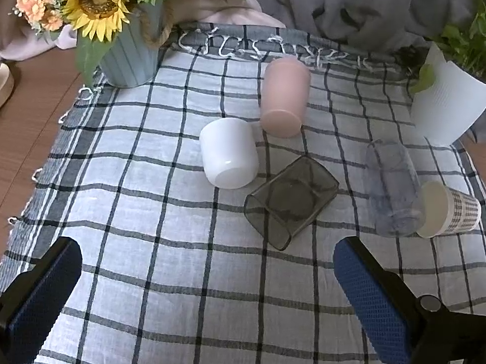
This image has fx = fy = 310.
[request] Give the 3D distance separating the checked paper cup located at (449, 210) and the white plant pot located at (456, 103). (in inches) Roughly is fine. Return JSON.
[reply] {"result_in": 7}
[request] Tell me if the white cup located at (228, 151) would slide into a 5 inches opening without touching the sides. Return JSON.
[reply] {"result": true}
[request] Hey, which is nearer the camera, the white cup located at (228, 151) or the pink cup located at (283, 95)? Return JSON.
[reply] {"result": "white cup"}
